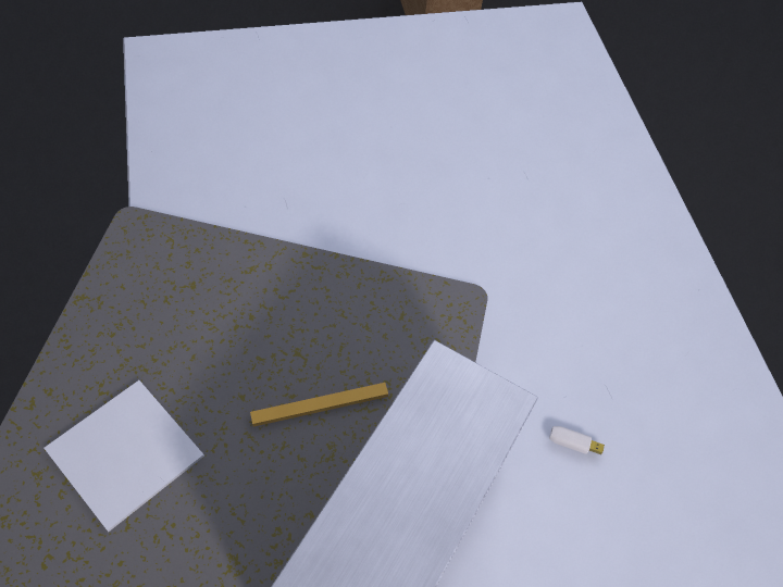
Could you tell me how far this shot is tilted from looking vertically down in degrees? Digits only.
33
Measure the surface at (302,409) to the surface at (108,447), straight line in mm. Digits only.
163
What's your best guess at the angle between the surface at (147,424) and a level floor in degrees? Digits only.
0
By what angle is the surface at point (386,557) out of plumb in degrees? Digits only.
90
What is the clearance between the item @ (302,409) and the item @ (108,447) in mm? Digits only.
47
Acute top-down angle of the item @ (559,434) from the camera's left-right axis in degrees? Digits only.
20
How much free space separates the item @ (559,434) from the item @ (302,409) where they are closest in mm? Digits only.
146
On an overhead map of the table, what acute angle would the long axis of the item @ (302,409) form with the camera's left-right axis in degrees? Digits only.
15
